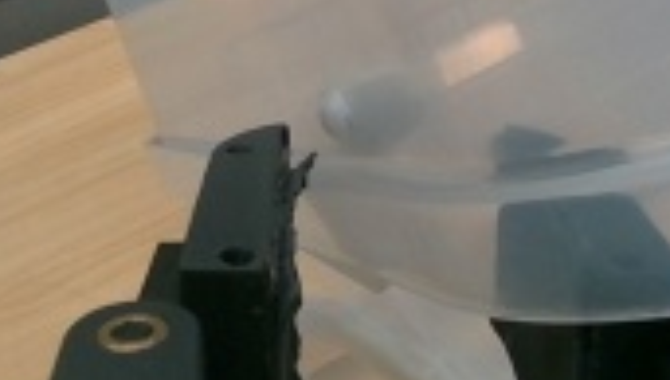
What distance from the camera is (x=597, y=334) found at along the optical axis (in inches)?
3.19

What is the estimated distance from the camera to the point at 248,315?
78 millimetres

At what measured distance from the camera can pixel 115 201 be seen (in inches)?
14.74

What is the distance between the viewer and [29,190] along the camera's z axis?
386mm

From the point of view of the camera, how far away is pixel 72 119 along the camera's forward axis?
16.64 inches

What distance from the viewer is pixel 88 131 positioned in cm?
41.4

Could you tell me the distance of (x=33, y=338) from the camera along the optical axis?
32.2cm

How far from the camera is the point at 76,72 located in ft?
1.49
